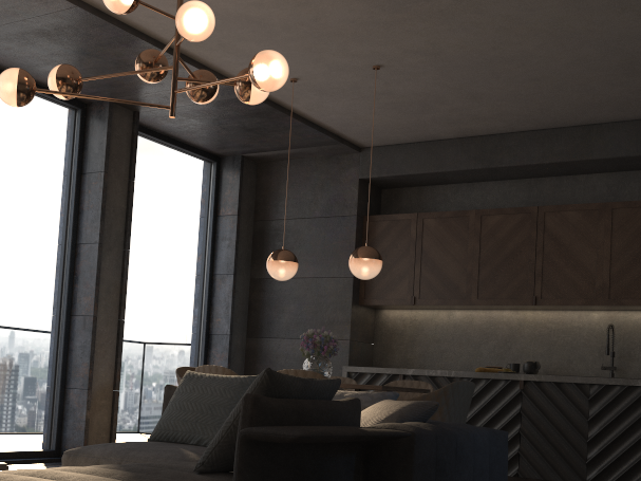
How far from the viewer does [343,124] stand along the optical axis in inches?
329

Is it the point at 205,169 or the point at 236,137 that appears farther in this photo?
the point at 205,169

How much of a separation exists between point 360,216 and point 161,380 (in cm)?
247

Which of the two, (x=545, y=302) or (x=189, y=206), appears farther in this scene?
(x=189, y=206)

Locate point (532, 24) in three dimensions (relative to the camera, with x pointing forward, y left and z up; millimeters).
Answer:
(6030, -1310, 1326)

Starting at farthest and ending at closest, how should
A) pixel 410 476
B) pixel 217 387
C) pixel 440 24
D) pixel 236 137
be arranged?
pixel 236 137 > pixel 440 24 > pixel 217 387 > pixel 410 476

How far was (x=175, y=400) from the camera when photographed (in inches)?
199

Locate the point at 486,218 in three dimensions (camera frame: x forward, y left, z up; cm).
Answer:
(850, -147, 19)

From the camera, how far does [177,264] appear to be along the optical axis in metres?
8.93

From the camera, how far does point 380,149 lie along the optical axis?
900cm

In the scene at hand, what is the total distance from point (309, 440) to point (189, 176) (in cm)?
634

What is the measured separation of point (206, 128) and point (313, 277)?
1787mm

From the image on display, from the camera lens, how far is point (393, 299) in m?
8.81

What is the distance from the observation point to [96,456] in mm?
4516

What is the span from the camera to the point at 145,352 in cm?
847

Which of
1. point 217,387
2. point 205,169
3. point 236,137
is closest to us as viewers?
point 217,387

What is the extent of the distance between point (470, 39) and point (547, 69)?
79 cm

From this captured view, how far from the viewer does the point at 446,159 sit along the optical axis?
8630 millimetres

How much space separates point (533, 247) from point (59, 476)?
596 cm

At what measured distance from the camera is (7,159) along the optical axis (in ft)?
23.6

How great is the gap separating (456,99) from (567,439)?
9.37 feet

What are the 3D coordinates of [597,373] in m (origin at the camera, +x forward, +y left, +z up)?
(8.11, -2.37, -1.15)

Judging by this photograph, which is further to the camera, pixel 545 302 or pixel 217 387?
pixel 545 302
